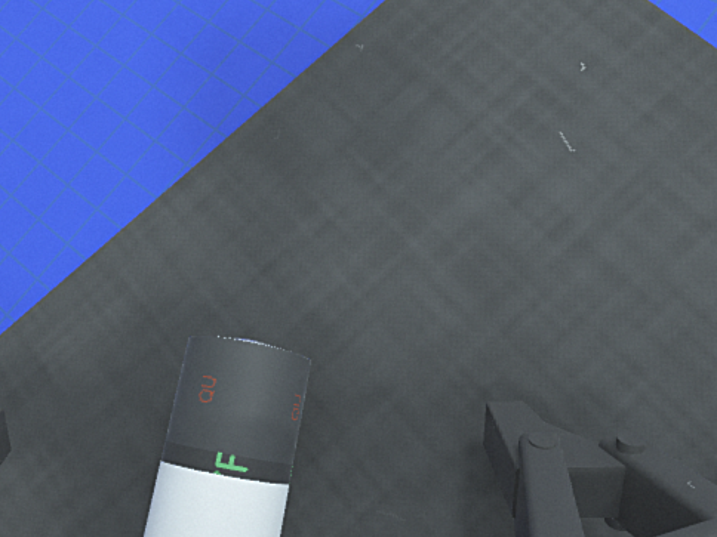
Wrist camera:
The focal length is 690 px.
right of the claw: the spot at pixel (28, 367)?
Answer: Nope
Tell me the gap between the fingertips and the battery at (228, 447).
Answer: 1.3cm
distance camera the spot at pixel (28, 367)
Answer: 16.8cm
